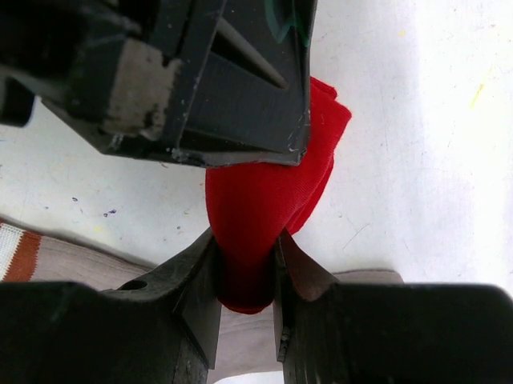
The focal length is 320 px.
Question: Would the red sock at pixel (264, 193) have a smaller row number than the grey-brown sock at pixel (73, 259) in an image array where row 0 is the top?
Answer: yes

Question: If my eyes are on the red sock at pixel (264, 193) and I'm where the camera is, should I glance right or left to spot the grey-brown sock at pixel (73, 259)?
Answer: left

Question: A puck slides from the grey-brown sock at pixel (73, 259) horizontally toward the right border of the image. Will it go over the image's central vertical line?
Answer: yes

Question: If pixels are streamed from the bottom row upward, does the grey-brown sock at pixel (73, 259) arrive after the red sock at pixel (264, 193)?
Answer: no

